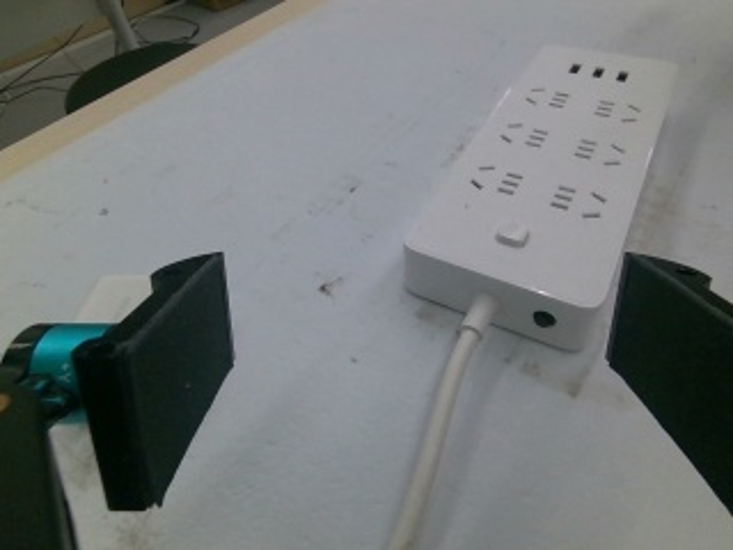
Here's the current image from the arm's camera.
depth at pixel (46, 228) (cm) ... 29.5
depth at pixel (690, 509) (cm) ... 16.2
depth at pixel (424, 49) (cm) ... 41.0
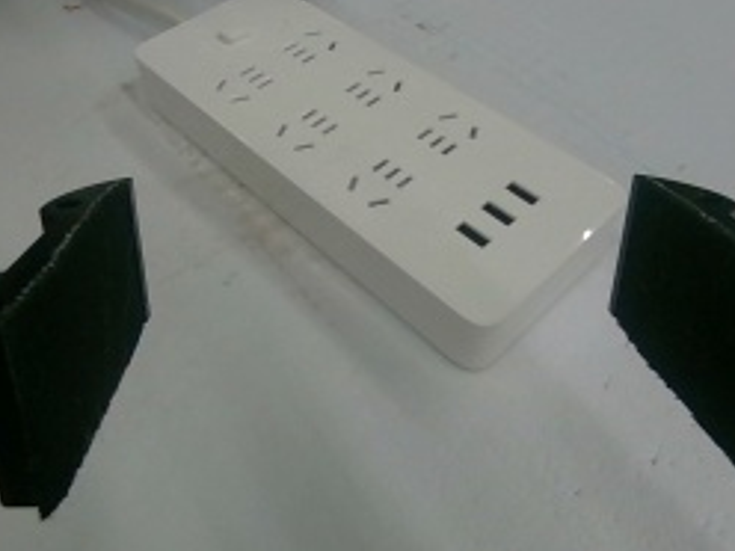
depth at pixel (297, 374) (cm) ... 22.8
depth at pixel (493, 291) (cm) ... 21.3
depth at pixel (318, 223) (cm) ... 24.6
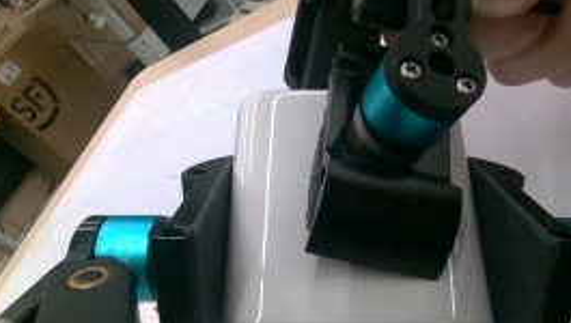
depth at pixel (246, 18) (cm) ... 56.1
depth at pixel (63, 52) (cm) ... 263.9
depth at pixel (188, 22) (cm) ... 148.3
